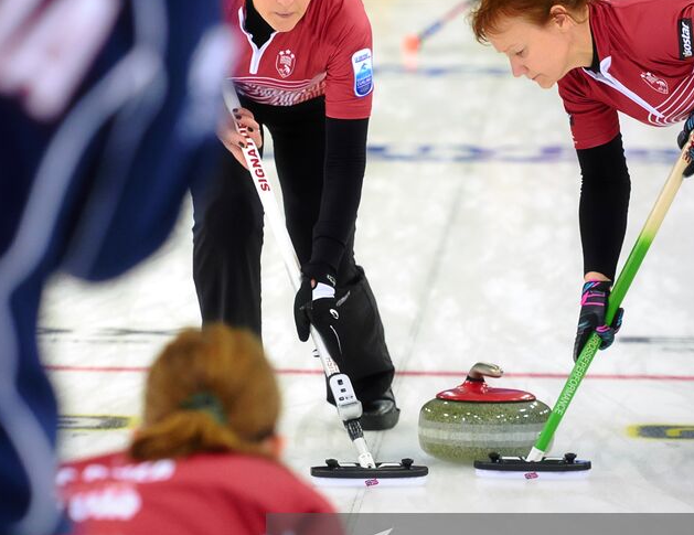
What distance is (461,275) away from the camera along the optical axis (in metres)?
10.8

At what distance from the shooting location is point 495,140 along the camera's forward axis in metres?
14.6

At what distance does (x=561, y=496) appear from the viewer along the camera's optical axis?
730 centimetres

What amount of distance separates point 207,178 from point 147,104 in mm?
270

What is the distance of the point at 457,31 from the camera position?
20275 millimetres

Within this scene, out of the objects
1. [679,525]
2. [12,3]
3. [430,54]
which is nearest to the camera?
[12,3]

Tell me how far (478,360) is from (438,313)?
0.84 metres

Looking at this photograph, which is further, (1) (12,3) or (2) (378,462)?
(2) (378,462)

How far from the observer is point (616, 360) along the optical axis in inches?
363

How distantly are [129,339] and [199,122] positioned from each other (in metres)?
7.54

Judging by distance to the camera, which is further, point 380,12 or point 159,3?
point 380,12

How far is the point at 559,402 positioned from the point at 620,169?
576 millimetres

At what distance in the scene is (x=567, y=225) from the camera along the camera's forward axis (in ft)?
39.1

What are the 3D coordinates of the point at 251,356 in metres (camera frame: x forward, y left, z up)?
(3.91, 0.11, -0.10)

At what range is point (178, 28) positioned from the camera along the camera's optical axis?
192 centimetres

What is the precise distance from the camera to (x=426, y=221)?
12.1 meters

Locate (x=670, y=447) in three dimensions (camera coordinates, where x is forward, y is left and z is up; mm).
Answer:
(7929, -736, -409)

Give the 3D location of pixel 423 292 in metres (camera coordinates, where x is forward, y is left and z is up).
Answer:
(10.46, -0.23, -0.08)

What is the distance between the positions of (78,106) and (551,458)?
231 inches

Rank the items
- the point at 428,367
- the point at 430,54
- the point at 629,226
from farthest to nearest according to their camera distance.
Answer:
the point at 430,54 → the point at 629,226 → the point at 428,367

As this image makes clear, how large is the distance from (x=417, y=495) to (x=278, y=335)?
7.79 feet

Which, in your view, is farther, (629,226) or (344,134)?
(629,226)

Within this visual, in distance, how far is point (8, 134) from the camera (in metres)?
1.81
